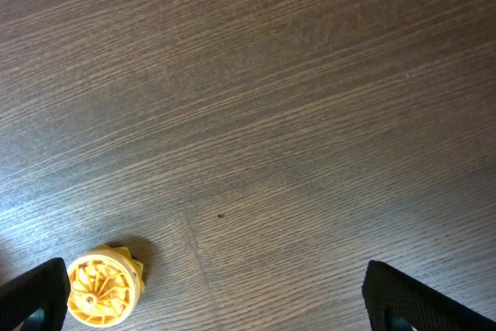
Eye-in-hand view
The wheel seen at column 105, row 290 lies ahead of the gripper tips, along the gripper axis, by 7.2 centimetres.
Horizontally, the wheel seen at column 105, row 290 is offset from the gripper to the left.
